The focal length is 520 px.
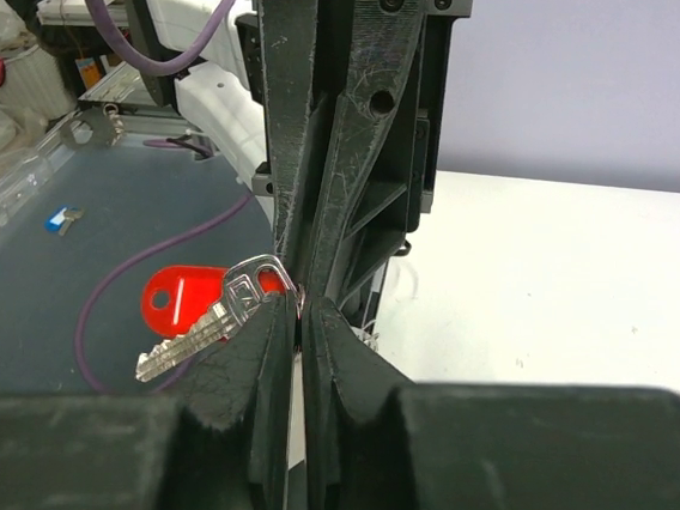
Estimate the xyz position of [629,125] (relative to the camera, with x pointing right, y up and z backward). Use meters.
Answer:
(0.340, 0.154, -0.627)

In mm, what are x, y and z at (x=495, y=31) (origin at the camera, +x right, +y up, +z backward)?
(172, 249, -581)

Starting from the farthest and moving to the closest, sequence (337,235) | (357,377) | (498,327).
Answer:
(498,327)
(337,235)
(357,377)

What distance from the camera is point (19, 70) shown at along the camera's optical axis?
7.427 feet

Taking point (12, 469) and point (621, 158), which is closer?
point (12, 469)

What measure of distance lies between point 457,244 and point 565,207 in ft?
0.489

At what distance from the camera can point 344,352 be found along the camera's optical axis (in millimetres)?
101

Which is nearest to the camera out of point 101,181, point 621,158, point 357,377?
point 357,377

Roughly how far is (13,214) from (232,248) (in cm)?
32.6

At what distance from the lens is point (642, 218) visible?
62.0cm

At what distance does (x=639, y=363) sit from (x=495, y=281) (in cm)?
14.9

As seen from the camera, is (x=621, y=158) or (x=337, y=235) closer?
(x=337, y=235)

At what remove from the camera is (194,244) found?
61.9cm

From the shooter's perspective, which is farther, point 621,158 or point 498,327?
point 621,158

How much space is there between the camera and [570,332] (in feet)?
1.684

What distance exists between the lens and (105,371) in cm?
49.7

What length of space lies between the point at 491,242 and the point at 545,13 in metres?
0.251

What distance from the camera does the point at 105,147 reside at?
784 mm

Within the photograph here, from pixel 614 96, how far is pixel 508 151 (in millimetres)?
133

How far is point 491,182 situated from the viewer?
0.682 m

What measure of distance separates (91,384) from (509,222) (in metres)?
0.488

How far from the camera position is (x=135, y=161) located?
2.464 ft

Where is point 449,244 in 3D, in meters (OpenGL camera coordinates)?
(0.124, 0.012, -0.603)
